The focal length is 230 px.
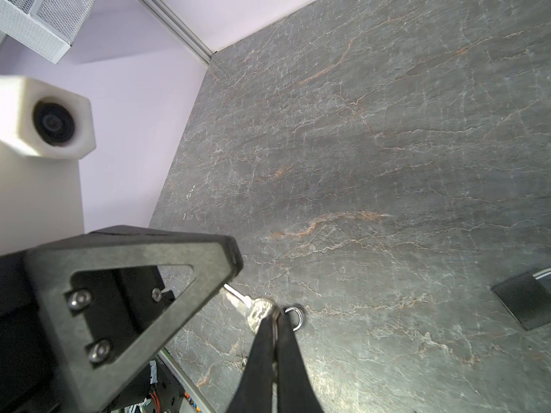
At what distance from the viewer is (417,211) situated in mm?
251

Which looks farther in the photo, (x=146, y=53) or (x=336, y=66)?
(x=146, y=53)

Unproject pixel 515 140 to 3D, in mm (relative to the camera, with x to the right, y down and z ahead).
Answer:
(226, -58, 218)

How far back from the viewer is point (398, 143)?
0.283 m

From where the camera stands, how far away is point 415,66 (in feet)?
0.977

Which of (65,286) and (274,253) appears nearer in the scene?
(65,286)

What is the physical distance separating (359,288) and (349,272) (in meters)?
0.019

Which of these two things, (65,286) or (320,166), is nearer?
(65,286)

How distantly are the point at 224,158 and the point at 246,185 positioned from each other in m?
0.111

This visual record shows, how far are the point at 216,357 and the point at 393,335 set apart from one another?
0.865ft

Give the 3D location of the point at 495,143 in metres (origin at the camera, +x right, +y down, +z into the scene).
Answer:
(0.215, -0.058, 0.226)

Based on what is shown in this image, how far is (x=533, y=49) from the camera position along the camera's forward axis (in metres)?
0.228

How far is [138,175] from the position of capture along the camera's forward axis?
65.2cm

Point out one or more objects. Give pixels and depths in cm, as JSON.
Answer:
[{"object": "key", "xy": [255, 309], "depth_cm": 9.7}]

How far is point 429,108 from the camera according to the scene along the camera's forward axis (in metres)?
0.273

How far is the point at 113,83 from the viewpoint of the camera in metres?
0.590

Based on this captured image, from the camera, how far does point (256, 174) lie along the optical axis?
426 millimetres

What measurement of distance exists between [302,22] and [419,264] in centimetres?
48.9
